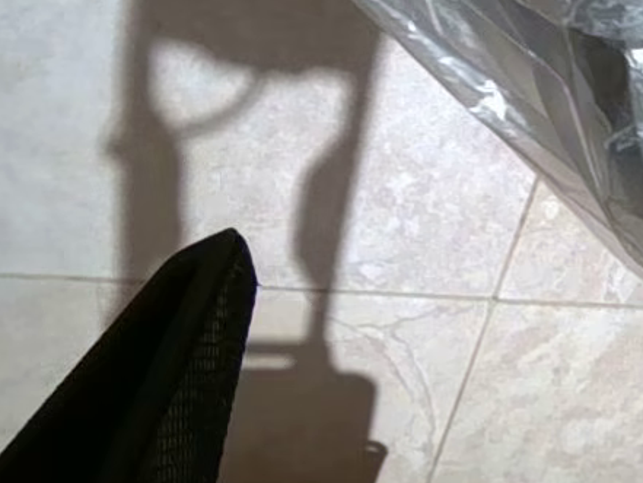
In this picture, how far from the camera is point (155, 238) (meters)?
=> Approx. 0.530 m
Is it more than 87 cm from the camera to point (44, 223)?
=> No
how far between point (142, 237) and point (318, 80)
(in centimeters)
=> Approx. 12.3 cm
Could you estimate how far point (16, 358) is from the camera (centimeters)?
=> Approx. 54.4 cm
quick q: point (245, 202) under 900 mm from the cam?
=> Yes
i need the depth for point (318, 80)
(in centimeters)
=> Approx. 51.4 cm
